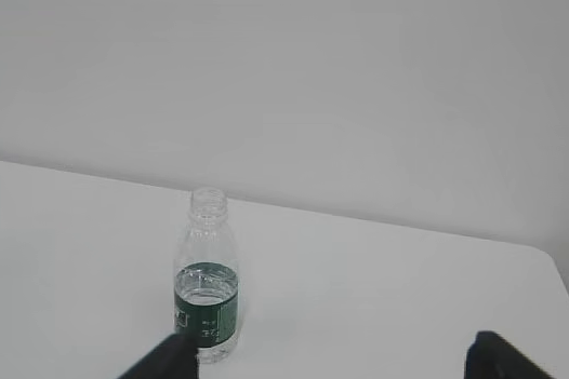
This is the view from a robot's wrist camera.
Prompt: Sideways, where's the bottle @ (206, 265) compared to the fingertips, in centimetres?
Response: Close to 10.1 cm left.

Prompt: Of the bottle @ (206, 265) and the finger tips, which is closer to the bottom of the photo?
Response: The finger tips are closer to the bottom edge than the bottle @ (206, 265).

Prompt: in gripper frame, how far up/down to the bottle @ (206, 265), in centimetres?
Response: Go 13.6 cm down.

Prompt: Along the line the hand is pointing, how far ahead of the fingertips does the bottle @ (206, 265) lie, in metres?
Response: The bottle @ (206, 265) is 0.310 m ahead.

